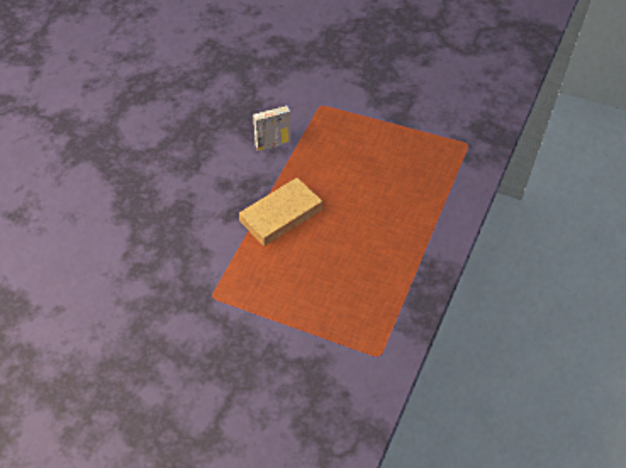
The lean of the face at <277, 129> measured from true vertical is 0°.
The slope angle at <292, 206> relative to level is 1°.
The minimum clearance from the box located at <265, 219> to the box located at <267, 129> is 9.2 centimetres.
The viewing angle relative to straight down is 38°.
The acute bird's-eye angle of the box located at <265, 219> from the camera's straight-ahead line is 51°.
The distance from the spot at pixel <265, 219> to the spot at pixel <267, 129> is 16.5 centimetres.
